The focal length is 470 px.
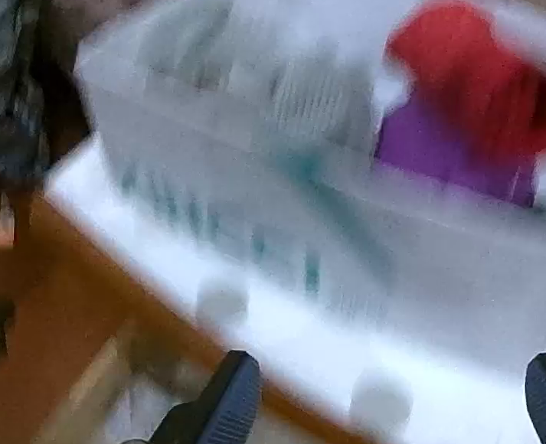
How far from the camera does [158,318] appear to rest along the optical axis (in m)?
0.274

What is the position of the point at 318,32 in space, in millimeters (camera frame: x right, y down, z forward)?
(34, -169, 395)

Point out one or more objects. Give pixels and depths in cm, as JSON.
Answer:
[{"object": "white box", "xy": [399, 253], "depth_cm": 19.2}]

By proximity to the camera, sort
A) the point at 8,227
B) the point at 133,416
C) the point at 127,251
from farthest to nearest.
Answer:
the point at 8,227 → the point at 133,416 → the point at 127,251

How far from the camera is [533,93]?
0.161 metres

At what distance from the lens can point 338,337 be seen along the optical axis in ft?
0.821

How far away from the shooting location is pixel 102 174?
1.123 ft

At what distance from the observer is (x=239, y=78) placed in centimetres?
25.1

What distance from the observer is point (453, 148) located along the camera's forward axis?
0.200 meters

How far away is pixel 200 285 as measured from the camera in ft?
0.909

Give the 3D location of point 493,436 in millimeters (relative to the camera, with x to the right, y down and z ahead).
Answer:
(108, 112, 204)

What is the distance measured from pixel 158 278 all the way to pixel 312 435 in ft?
0.420

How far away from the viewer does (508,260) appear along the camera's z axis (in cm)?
16.2

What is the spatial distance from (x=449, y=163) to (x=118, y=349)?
350 millimetres

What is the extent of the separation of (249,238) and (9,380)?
2.387 feet

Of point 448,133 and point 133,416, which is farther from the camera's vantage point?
point 133,416

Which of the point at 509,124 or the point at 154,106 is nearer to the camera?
the point at 509,124

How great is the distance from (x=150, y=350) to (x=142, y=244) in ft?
0.688
